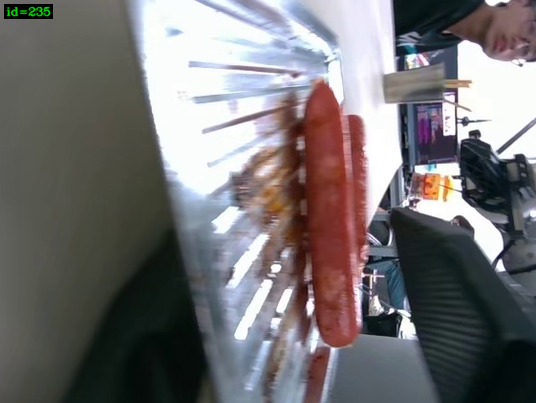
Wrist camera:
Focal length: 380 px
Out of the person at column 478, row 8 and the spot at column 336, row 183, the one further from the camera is the person at column 478, row 8.
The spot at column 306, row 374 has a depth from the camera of 14.1 cm.
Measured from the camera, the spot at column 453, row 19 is 98.3 cm away.
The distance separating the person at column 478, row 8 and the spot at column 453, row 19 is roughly 7.0 cm.
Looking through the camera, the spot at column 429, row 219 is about 9.4 cm away.
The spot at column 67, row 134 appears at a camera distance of 6.8 cm.
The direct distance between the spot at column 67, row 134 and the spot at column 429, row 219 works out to 8.3 cm.
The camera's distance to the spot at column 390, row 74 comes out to 51.5 cm.
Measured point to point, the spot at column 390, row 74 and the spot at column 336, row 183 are 44.5 cm apart.
